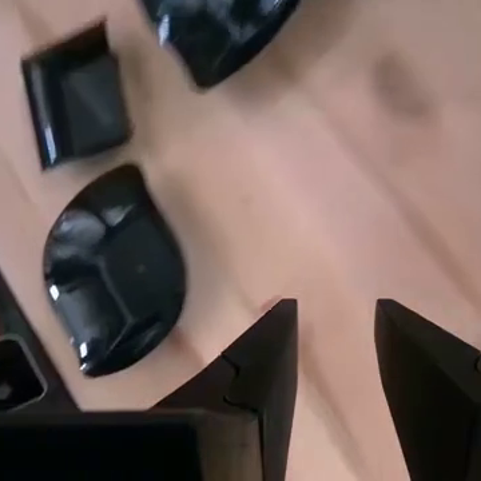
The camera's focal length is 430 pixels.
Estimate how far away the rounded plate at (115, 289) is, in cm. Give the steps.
True size ≈ 8.3 cm
Opposite edges: (78, 194), (149, 351)
Size in pixels = sqrt((149 - 78)^2 + (351 - 194)^2) = 172 px
Depth = focal length * true size / size in pixels = 430 * 8.3 / 172 = 20.8 cm
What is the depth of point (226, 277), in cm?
21.3
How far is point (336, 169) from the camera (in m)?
0.189
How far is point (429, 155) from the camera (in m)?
0.174
